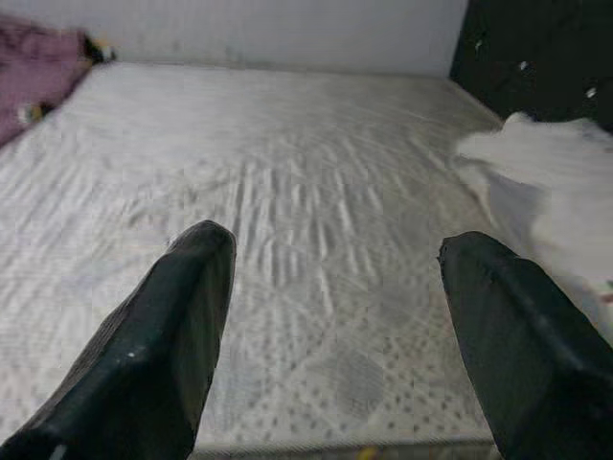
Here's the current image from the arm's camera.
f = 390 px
Input: Looking at this photo, what's the depth of the spot at pixel (46, 114)?
Options: 220.6 centimetres | 22.9 centimetres | 103.6 centimetres | 48.7 centimetres
Output: 103.6 centimetres
Input: Guess how far the spot at pixel (64, 83) is from the lens.
Options: 68.3 centimetres | 114.7 centimetres
Output: 114.7 centimetres
Input: If I'm looking through this camera, how far away is the spot at pixel (527, 161)?
Options: 39.3 centimetres | 128.9 centimetres | 233.3 centimetres | 71.2 centimetres
Output: 71.2 centimetres
